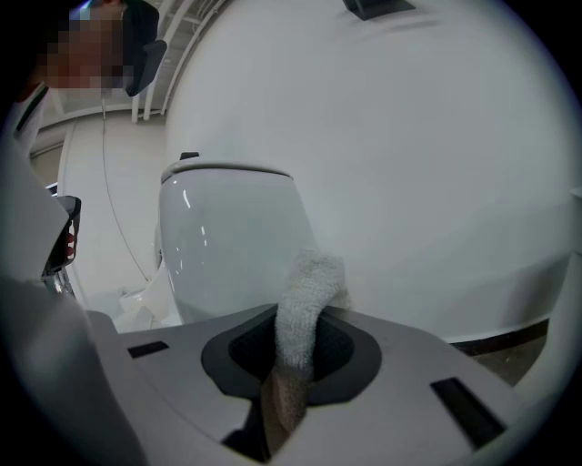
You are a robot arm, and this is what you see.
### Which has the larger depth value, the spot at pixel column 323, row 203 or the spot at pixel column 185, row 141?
The spot at pixel column 185, row 141

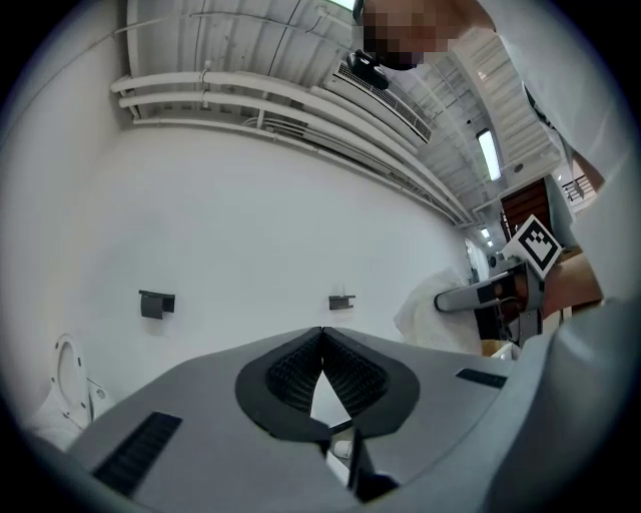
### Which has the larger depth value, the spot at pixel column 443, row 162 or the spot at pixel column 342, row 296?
The spot at pixel column 443, row 162

